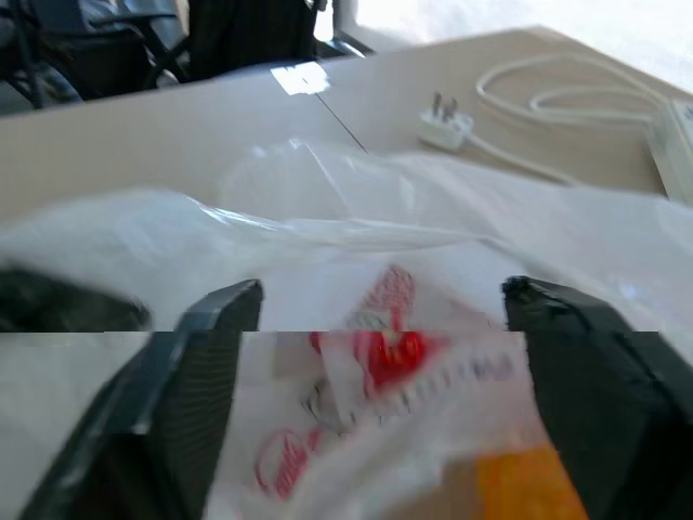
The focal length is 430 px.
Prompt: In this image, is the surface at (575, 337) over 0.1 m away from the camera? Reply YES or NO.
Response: NO

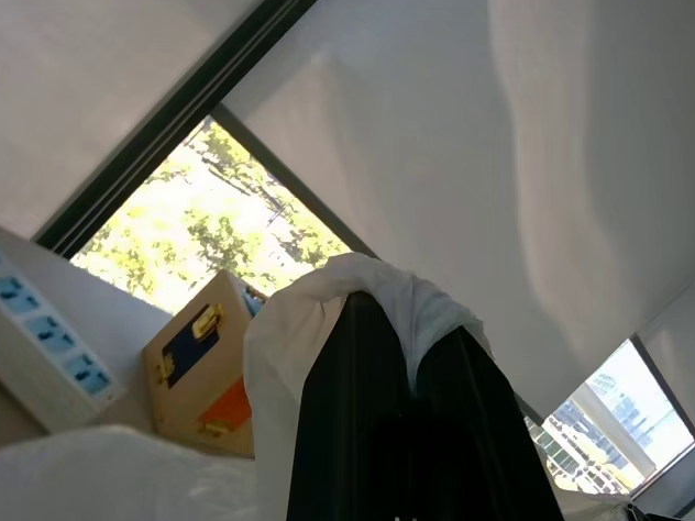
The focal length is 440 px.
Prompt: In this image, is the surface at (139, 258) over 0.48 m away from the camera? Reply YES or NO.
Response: YES

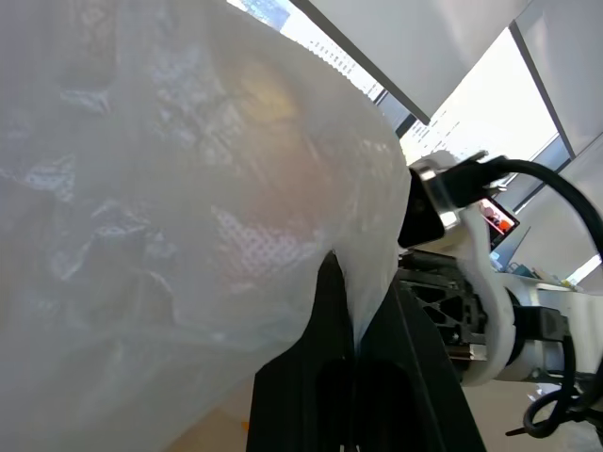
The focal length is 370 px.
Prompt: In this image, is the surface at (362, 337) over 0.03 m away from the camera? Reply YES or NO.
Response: YES

